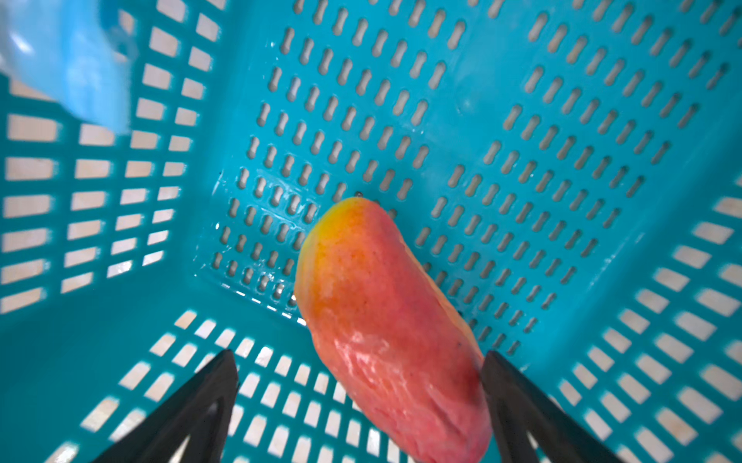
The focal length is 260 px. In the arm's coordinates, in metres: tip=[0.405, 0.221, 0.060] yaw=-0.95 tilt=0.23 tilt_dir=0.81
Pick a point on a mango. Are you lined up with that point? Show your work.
Mango: pixel (395, 343)
Going straight down, the gripper lands at: (364, 369)
Error right in the image ≈ 0.012 m
Error up in the image ≈ 0.013 m
Image right, in the arm's axes = (cos(yaw), sin(yaw)) = (cos(-0.95), sin(-0.95)) = (0.582, -0.813)
Image up, in the arm's axes = (-sin(yaw), cos(yaw)) = (0.813, 0.582)
Move = error right · image right + error up · image up = 0.012 · (0.582, -0.813) + 0.013 · (0.813, 0.582) = (0.018, -0.002) m
Goal = tip + move = (0.405, 0.221) + (0.018, -0.002) = (0.423, 0.219) m
Distance to move = √(0.018² + (-0.002)²) = 0.018 m
Lined up (within 0.02 m)? 0.018 < 0.02, so yes
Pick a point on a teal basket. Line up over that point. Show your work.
Teal basket: pixel (534, 127)
Going straight down, the gripper lands at: (364, 369)
Error right in the image ≈ 0.073 m
Error up in the image ≈ 0.083 m
Image right, in the arm's axes = (cos(yaw), sin(yaw)) = (cos(-0.95), sin(-0.95)) = (0.582, -0.813)
Image up, in the arm's axes = (-sin(yaw), cos(yaw)) = (0.813, 0.582)
Move = error right · image right + error up · image up = 0.073 · (0.582, -0.813) + 0.083 · (0.813, 0.582) = (0.110, -0.011) m
Goal = tip + move = (0.405, 0.221) + (0.110, -0.011) = (0.515, 0.210) m
Distance to move = √(0.110² + (-0.011)²) = 0.111 m
Lined up already (within 0.02 m)? 0.111 ≥ 0.02, so no
